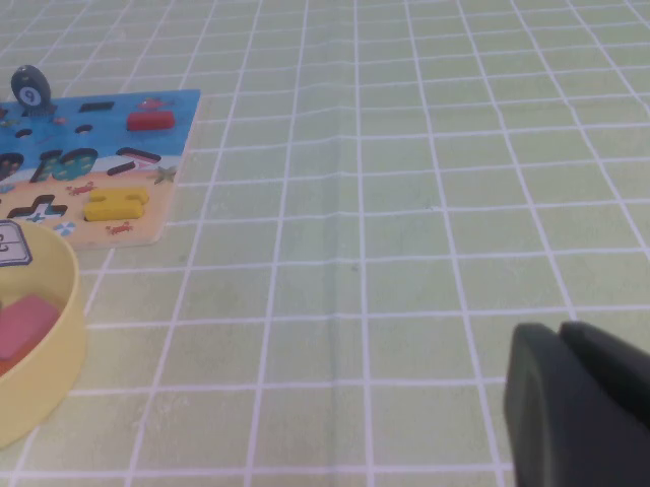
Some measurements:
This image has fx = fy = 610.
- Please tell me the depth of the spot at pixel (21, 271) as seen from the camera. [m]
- About 0.307 metres.
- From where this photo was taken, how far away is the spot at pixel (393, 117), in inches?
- About 16.8 inches.
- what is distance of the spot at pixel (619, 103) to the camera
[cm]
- About 41.3 centimetres.
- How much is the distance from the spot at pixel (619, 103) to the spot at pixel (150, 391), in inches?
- About 13.7 inches.
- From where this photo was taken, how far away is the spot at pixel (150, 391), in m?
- About 0.271 metres.
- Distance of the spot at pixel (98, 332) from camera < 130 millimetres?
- No.
